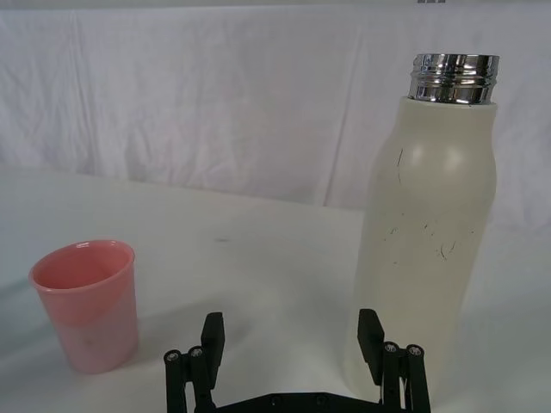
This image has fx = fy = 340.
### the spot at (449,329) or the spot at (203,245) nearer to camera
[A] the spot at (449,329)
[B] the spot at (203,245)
A

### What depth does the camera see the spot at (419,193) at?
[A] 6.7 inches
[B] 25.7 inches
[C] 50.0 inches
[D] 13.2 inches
A

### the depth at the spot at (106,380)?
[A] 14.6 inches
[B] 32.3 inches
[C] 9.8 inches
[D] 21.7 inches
C

